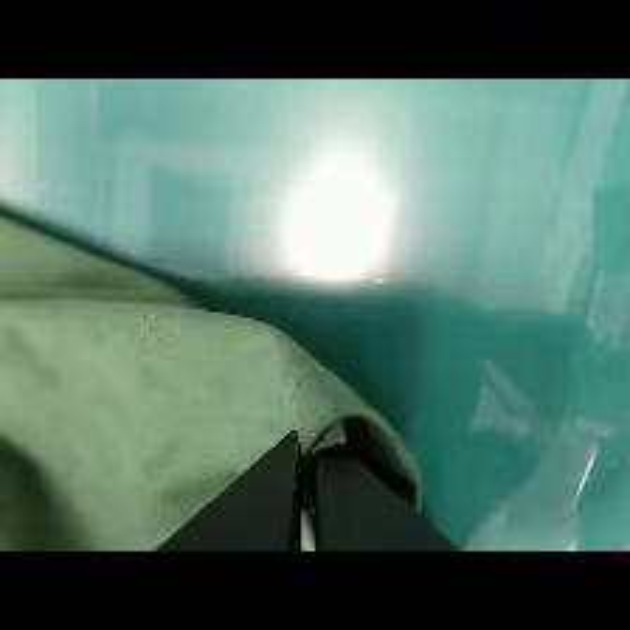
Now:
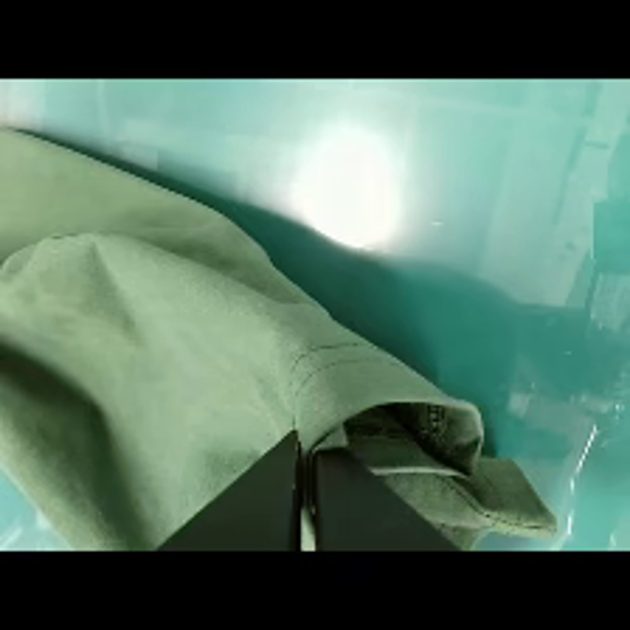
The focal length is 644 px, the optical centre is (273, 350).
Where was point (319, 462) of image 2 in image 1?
on the gripper
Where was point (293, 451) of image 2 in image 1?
on the gripper
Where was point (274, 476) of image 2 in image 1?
on the gripper
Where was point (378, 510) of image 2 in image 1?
on the gripper
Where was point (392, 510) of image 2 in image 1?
on the gripper
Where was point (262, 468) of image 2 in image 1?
on the gripper
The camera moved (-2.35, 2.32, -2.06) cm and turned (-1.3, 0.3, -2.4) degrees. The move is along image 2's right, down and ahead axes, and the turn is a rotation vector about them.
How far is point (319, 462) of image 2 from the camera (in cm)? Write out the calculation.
Match in image 1: it moves with the camera, so can't triangulate
Estimated depth ~ 14.4 cm
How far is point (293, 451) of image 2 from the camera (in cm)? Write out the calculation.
Match in image 1: it moves with the camera, so can't triangulate
Estimated depth ~ 15.1 cm
